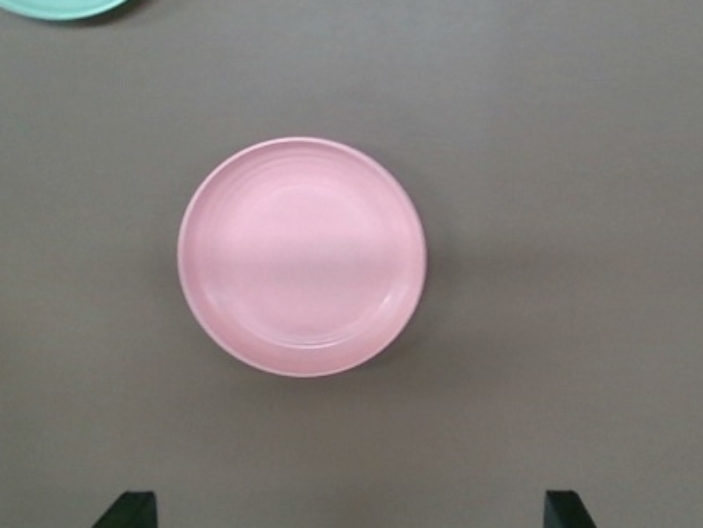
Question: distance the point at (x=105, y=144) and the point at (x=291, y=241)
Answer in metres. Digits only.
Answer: 0.168

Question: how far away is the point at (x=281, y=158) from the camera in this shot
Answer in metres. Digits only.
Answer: 0.525

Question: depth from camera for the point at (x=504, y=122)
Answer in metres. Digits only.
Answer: 0.521

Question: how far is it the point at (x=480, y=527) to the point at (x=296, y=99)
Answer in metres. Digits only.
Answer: 0.420

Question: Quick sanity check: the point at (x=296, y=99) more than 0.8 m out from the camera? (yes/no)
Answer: no

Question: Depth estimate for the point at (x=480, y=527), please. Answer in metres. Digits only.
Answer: 0.608

